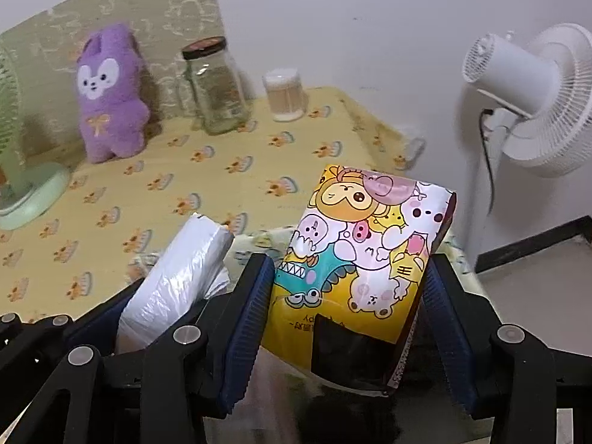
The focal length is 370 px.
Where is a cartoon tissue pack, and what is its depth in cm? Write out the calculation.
Location: (345, 293)
Opposite edges: (285, 253), (419, 296)
Size in pixels = √((419 − 285)² + (296 − 253)²) = 141 px
Real size ≈ 4.5 cm
Distance = focal length × real size ÷ size in pixels = 370 × 4.5 ÷ 141 = 11.8 cm
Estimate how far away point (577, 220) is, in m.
1.131
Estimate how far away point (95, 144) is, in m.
0.508
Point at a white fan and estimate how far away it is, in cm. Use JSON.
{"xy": [559, 87], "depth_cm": 53.5}
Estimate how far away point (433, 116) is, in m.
0.763
